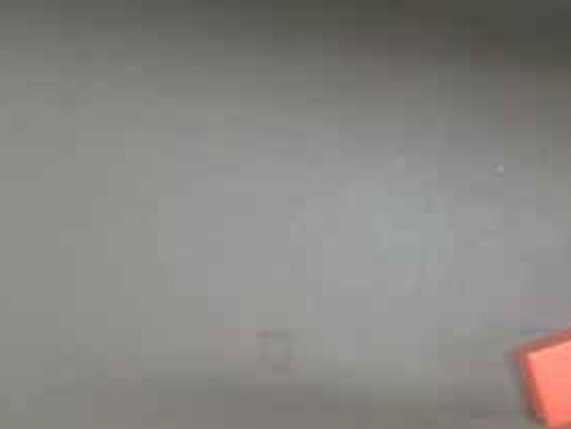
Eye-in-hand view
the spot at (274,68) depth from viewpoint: 55 centimetres
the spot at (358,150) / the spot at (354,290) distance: 9 centimetres
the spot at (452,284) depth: 52 centimetres
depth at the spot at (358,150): 54 centimetres
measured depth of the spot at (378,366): 52 centimetres
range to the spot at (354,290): 53 centimetres
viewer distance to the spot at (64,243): 56 centimetres
